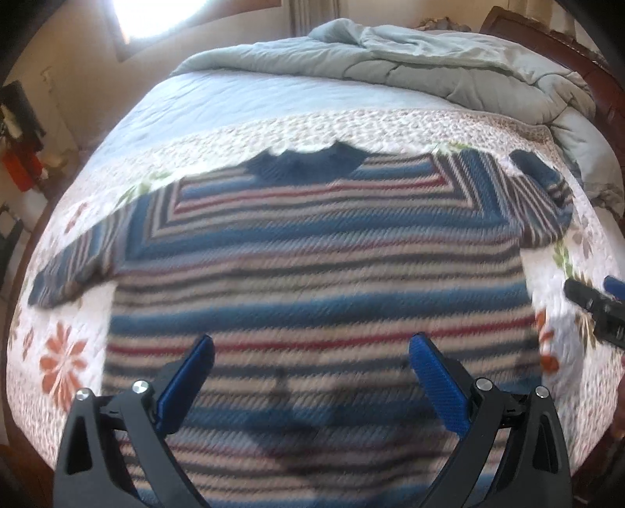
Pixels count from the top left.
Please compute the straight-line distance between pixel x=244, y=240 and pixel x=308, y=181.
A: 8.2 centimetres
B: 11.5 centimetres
B
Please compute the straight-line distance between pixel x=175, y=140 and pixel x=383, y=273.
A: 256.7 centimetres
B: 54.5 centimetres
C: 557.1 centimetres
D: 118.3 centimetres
B
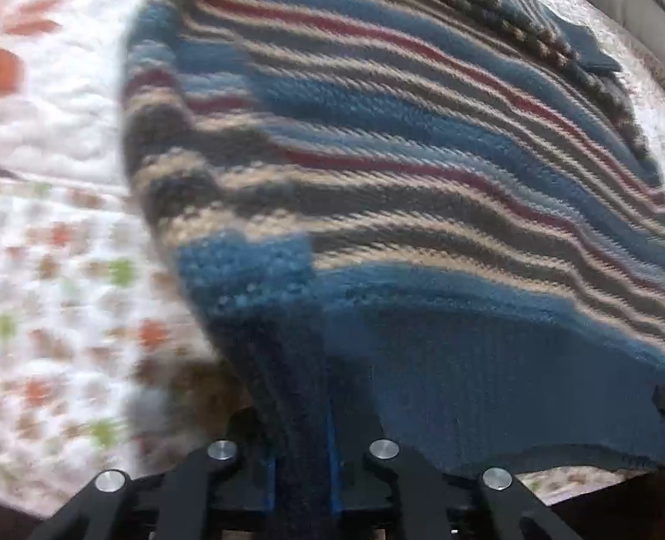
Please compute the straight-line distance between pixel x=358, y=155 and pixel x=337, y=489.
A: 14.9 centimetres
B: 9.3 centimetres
A
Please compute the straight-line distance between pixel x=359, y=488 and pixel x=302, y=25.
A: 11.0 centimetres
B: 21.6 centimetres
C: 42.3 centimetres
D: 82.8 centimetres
B
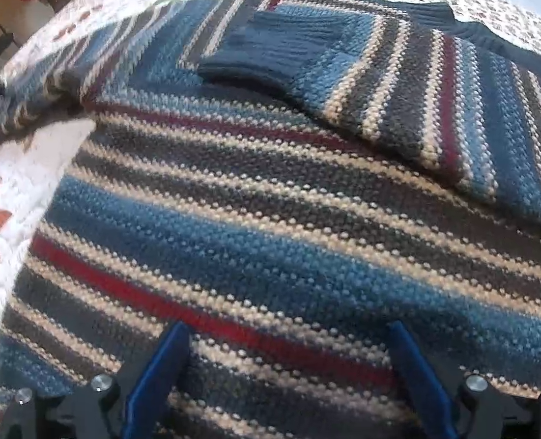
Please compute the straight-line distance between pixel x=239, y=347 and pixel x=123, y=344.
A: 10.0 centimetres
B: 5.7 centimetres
B
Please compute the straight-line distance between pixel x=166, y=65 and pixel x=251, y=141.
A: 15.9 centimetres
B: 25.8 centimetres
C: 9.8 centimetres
C
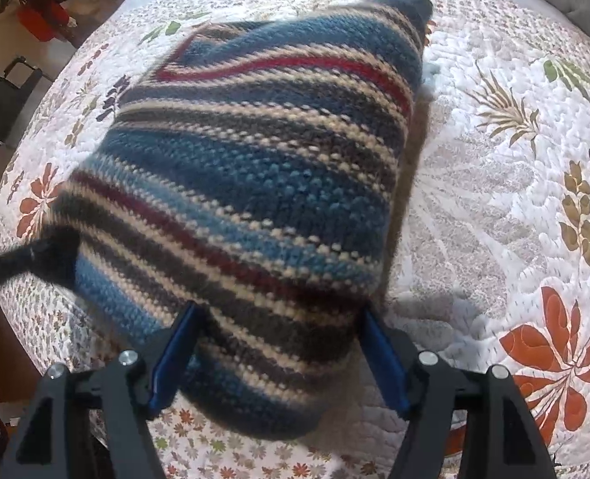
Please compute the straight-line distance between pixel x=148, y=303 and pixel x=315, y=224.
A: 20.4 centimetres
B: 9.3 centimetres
B
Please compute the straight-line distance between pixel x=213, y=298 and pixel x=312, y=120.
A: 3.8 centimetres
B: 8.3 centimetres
B
